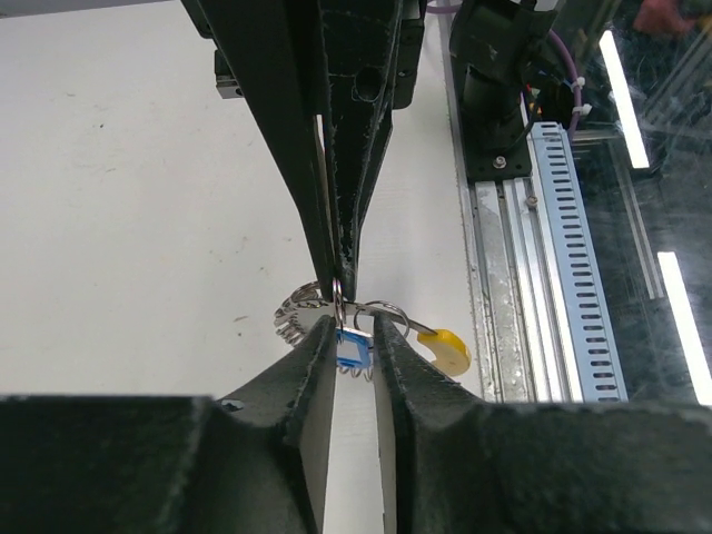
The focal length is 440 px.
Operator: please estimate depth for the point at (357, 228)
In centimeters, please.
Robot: 14.8 centimeters
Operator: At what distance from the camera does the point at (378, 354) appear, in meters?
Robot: 0.106 meters
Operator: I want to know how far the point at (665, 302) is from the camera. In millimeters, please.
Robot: 411 millimeters
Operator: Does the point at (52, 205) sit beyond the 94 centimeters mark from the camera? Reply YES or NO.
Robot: NO
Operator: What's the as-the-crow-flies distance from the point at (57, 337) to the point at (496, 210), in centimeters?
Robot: 48.4 centimeters
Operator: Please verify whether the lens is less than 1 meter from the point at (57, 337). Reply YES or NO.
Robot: YES
